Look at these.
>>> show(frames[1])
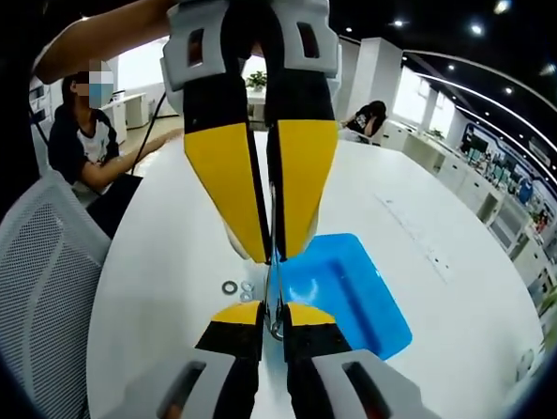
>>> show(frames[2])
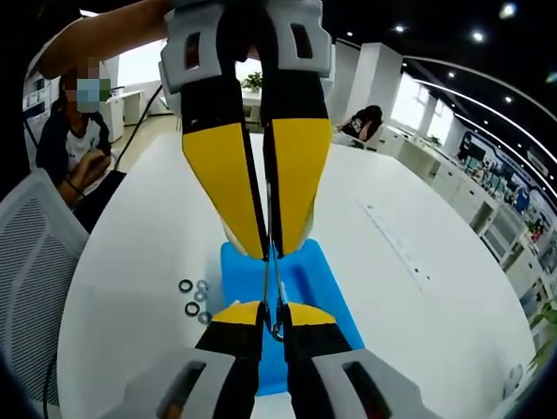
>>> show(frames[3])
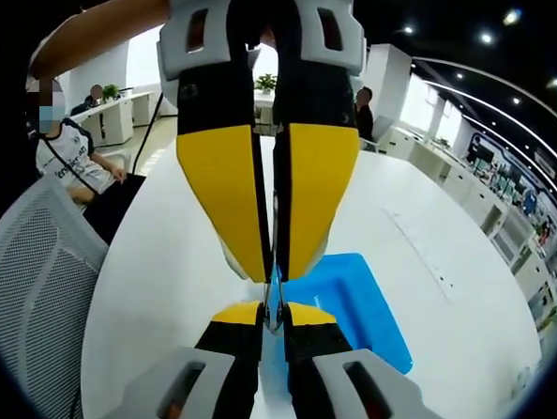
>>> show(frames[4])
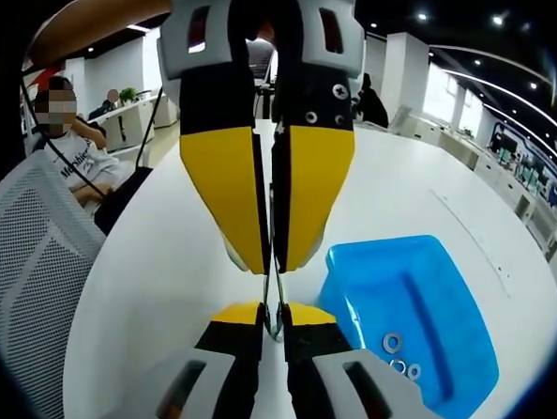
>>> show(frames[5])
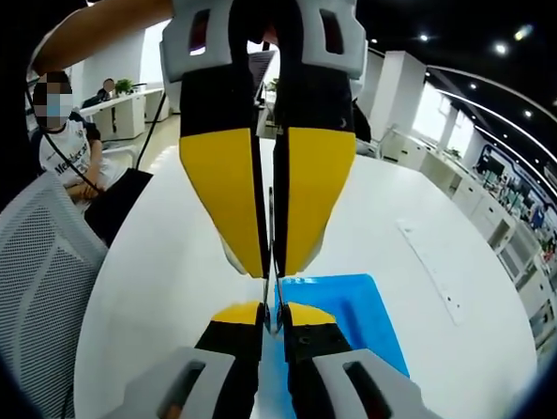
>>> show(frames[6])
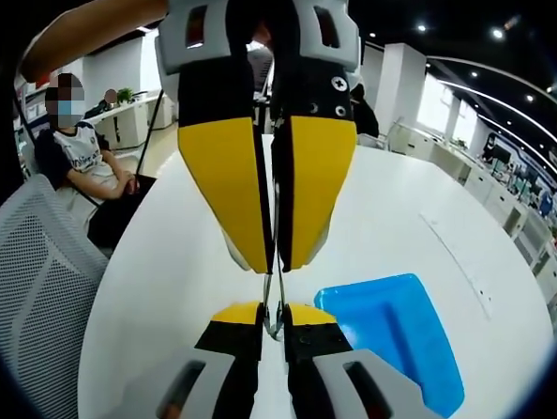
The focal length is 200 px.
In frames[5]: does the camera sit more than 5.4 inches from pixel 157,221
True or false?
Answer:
True.
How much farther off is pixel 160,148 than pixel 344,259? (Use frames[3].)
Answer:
81.4 inches.
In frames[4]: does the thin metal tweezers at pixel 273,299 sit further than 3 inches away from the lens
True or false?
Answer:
True.
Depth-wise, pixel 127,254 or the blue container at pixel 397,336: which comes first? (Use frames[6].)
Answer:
The blue container at pixel 397,336.
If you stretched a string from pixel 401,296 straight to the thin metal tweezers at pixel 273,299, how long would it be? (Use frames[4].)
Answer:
4.9 inches.
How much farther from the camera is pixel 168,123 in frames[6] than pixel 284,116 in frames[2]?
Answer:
136.4 inches.
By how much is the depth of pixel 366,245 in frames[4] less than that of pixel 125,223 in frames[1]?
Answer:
5.3 inches.
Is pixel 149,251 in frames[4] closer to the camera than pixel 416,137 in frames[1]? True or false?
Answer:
True.
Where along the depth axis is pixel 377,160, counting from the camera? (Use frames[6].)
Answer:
24.3 inches.
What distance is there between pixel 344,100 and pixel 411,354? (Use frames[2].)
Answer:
192.5 inches.
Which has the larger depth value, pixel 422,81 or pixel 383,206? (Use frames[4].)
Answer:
Pixel 422,81.
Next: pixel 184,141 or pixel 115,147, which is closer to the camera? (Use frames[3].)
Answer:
Pixel 184,141.
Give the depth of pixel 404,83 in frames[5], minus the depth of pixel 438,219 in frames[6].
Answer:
99.7 inches.
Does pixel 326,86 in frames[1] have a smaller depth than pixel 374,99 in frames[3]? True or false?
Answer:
True.
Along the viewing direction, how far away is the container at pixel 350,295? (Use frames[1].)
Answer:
9.2 inches.
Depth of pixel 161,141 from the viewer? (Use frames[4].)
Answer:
105.6 inches.
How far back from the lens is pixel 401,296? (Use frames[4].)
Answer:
5.9 inches.
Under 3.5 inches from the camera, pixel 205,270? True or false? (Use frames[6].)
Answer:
False.
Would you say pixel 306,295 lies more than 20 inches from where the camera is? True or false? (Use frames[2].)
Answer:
False.
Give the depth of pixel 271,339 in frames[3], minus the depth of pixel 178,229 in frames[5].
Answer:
-4.1 inches.
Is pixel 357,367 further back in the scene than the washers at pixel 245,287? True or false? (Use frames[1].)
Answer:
False.
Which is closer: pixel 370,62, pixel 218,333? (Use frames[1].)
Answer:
Pixel 218,333.
